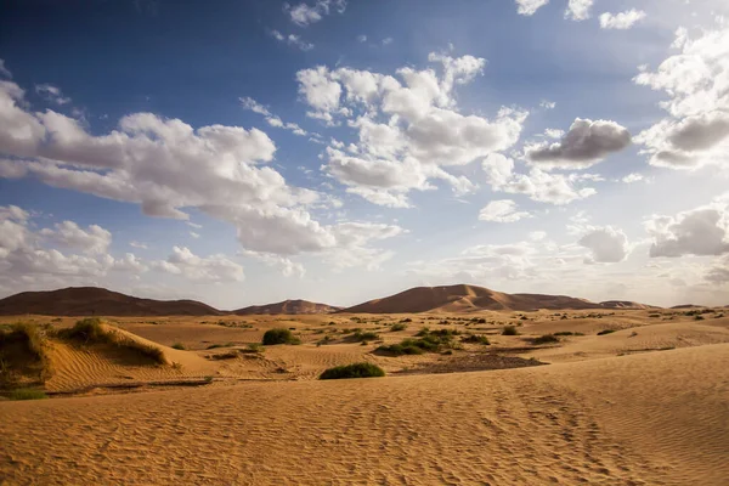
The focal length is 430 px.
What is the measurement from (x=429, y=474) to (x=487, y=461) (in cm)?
120

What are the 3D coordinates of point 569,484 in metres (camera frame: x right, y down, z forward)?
(3.08, 3.63, 6.50)

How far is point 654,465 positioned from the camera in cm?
700

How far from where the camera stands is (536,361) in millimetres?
21656

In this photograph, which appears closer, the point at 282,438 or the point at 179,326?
the point at 282,438

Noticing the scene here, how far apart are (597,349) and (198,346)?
26.0 m

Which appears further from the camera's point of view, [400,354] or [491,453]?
[400,354]

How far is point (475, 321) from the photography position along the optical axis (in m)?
54.7

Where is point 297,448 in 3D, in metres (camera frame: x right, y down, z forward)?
(-1.24, 3.78, 7.93)

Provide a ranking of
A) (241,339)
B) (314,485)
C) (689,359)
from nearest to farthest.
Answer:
(314,485) → (689,359) → (241,339)

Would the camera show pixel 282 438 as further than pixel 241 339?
No

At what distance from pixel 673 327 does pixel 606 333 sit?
181 inches

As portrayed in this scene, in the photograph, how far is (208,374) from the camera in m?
17.9

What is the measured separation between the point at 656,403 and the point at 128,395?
13.4 meters

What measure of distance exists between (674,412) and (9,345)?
69.3 feet

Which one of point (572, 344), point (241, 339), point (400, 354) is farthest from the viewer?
point (241, 339)

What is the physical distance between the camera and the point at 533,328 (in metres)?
42.7

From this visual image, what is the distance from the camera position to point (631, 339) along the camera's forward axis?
29625 mm

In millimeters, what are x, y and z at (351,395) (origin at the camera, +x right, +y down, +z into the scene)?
(-336, 4015, 11383)

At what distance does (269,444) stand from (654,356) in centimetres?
1487

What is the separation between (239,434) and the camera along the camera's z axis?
8.44 meters

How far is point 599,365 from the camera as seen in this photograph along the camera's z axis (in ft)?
48.7

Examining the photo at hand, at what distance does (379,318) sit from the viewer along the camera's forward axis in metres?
65.9
